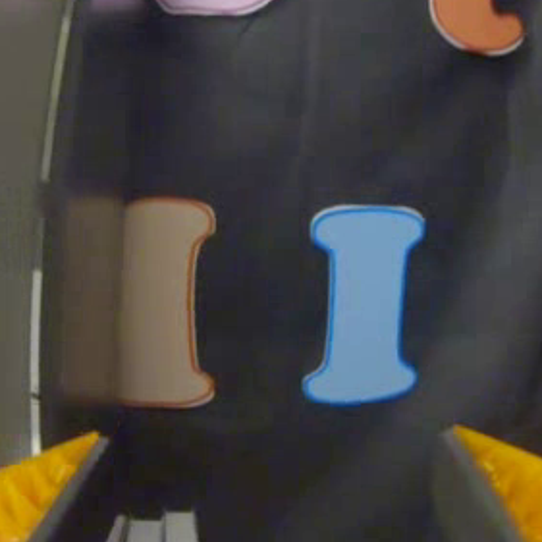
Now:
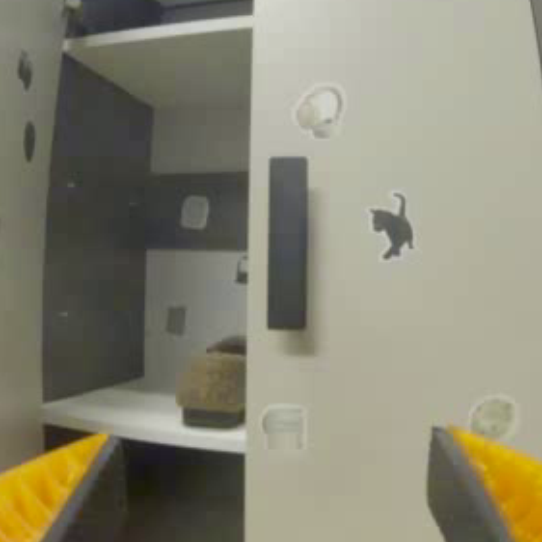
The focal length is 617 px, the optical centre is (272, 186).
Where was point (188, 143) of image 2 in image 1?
out of view
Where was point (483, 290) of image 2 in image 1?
out of view
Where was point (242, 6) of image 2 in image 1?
out of view
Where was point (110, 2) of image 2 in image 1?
out of view
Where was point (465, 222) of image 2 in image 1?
out of view
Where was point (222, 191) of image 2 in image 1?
out of view
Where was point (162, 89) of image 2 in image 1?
out of view
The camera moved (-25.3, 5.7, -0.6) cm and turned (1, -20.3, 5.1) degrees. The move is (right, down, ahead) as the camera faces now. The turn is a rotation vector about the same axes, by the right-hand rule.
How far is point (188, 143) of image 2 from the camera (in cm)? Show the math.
In image 1: out of view, so can't triangulate
Depth by eye ≈ 90.1 cm
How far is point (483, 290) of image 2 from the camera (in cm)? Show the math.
In image 1: out of view, so can't triangulate
Depth by eye ≈ 47.9 cm
